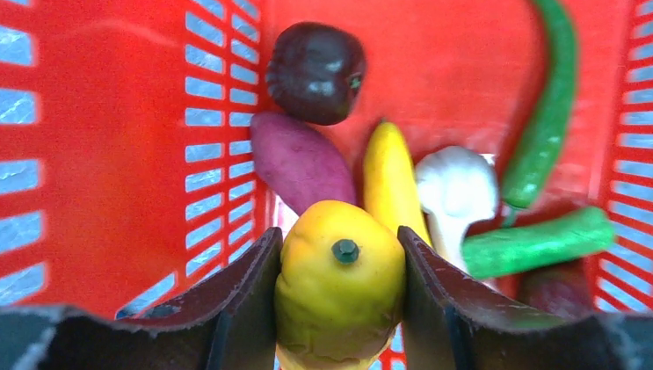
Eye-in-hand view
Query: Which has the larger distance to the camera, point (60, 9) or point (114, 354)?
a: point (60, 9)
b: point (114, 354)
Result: a
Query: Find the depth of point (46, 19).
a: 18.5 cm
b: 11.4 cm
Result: b
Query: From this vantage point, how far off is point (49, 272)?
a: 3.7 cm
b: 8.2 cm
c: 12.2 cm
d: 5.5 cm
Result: c
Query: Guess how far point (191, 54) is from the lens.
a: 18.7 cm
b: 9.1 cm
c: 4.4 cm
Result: a
